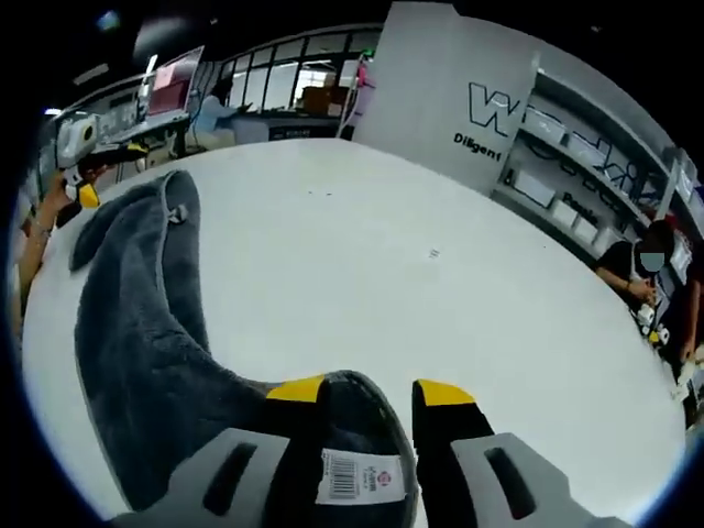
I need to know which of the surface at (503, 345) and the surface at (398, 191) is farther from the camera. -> The surface at (398, 191)
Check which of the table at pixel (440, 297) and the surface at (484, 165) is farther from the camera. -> The surface at (484, 165)
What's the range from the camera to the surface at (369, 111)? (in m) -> 2.17 m
